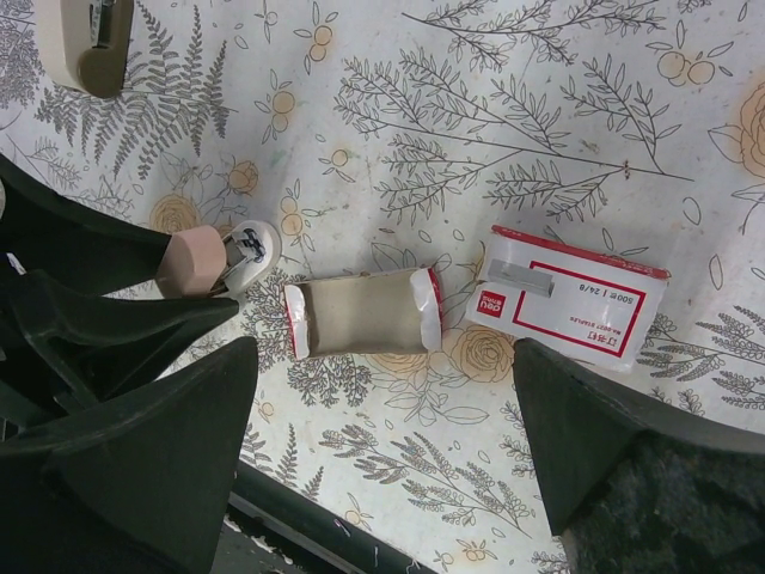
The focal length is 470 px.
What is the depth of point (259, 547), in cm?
26.9
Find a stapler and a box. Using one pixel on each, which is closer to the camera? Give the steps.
Stapler: pixel (84, 35), depth ≈ 24.7 cm
Box: pixel (588, 304), depth ≈ 17.8 cm
Comparison: 17.8 < 24.7
Answer: box
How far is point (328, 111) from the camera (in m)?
0.23
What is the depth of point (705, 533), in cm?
6.1
